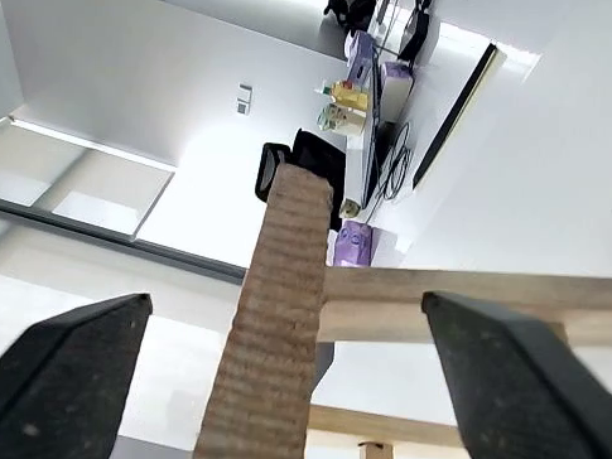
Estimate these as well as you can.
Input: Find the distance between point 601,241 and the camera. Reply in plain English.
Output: Point 601,241 is at a depth of 10.7 inches.
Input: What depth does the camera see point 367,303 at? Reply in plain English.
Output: From where the picture was taken, point 367,303 is about 4.6 inches away.
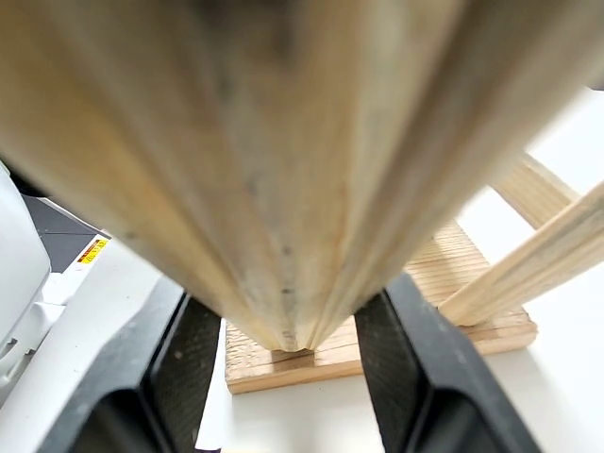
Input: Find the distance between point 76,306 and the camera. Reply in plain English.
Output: Point 76,306 is at a depth of 10.7 inches.
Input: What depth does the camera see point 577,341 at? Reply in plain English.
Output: From where the picture was taken, point 577,341 is about 8.9 inches away.
